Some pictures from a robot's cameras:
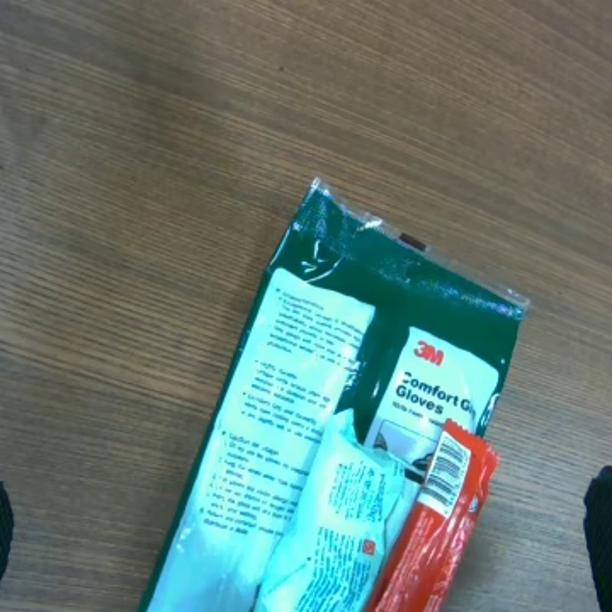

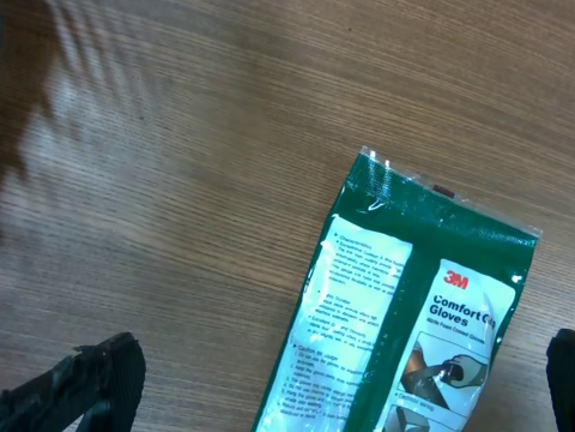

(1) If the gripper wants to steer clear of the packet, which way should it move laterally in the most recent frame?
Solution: left
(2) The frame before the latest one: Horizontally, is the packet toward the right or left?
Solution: right
